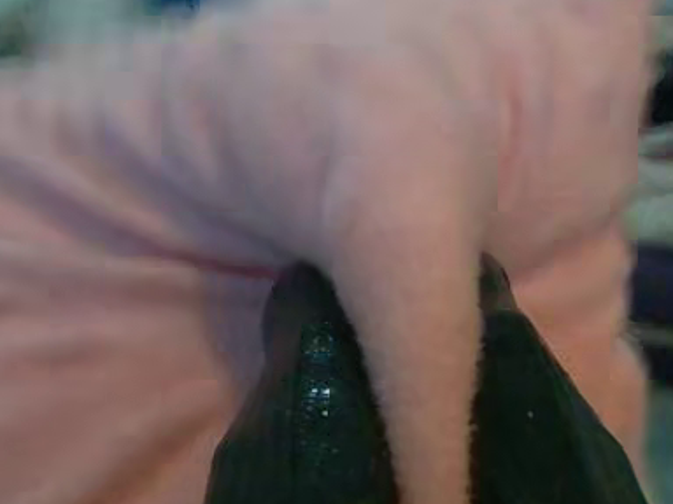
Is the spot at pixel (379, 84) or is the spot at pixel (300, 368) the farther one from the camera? The spot at pixel (379, 84).
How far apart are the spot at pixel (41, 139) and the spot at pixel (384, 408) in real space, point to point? 0.087 meters.
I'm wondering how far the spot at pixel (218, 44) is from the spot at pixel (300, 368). 0.063 meters.
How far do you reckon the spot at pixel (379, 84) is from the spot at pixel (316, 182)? 0.014 meters.
